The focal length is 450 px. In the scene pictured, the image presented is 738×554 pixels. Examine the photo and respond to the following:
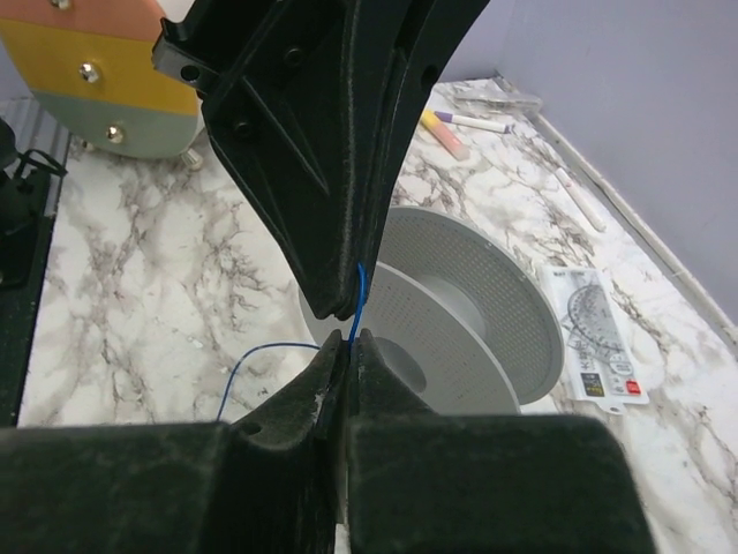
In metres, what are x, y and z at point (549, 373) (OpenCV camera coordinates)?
(0.128, 0.067, 0.326)

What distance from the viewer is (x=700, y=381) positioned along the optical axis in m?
0.47

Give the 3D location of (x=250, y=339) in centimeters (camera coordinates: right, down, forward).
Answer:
(-12.3, 6.0, 45.8)

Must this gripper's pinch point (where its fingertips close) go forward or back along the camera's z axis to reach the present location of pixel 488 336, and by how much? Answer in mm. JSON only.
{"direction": "forward", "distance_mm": 196}

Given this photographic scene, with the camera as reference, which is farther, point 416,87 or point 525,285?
point 525,285

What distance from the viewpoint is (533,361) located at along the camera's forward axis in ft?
1.08

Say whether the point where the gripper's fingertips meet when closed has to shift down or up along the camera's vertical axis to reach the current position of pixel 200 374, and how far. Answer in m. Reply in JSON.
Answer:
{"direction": "down", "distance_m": 0.071}

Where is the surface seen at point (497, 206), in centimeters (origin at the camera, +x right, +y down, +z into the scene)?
(17.0, -10.1, 61.5)

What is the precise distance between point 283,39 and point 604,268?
527 mm

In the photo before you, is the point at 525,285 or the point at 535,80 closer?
the point at 525,285

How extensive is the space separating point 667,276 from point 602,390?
0.694ft

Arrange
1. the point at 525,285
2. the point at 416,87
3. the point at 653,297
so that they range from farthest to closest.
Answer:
the point at 653,297, the point at 525,285, the point at 416,87

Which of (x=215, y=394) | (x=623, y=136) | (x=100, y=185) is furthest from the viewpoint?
(x=623, y=136)

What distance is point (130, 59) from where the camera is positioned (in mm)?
489

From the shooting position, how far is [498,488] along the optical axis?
30 mm

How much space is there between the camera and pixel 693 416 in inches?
17.29

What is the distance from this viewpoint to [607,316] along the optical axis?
503mm

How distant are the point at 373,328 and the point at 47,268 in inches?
15.81

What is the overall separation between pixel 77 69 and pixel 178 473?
24.76 inches

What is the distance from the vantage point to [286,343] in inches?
18.04

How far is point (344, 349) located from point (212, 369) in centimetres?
35.2

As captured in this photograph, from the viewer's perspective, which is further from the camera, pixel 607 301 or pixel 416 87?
pixel 607 301

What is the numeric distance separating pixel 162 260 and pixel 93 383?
0.509ft

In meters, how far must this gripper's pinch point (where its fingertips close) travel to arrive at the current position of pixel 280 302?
0.35

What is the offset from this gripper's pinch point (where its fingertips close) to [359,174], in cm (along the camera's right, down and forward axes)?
(0.2, -4.9, -2.1)

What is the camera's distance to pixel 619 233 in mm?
597

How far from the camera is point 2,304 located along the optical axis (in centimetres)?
46.7
